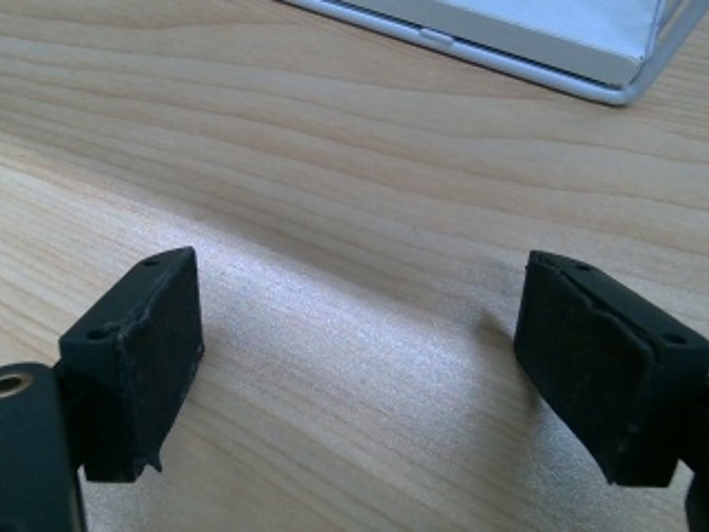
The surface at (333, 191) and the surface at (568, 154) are 65 millimetres apart.
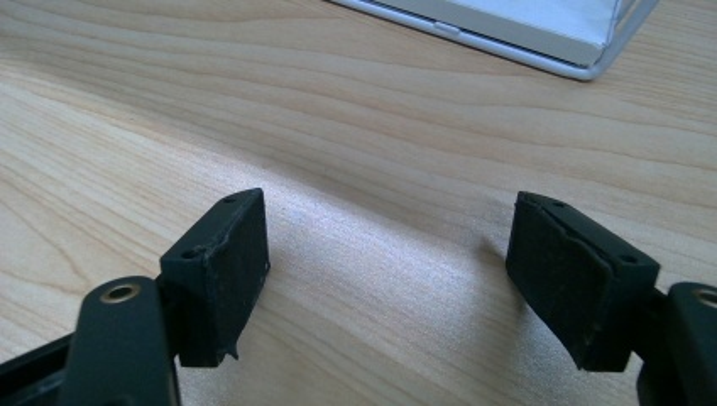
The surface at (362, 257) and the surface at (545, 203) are 50 millimetres apart.
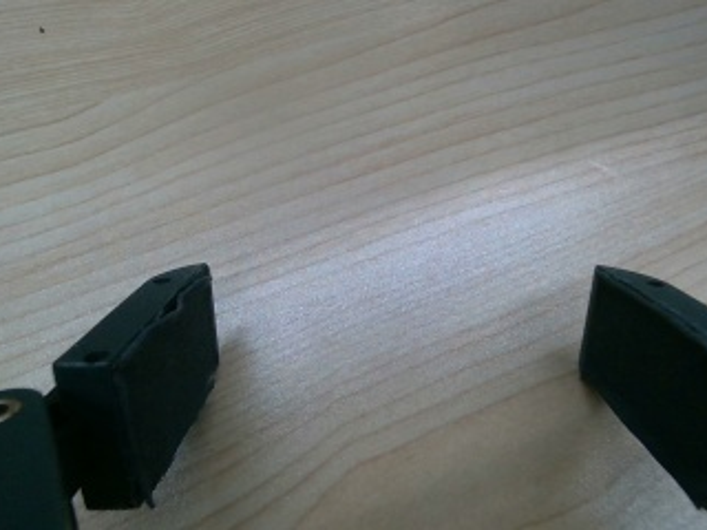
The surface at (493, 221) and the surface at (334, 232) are 40 millimetres apart.
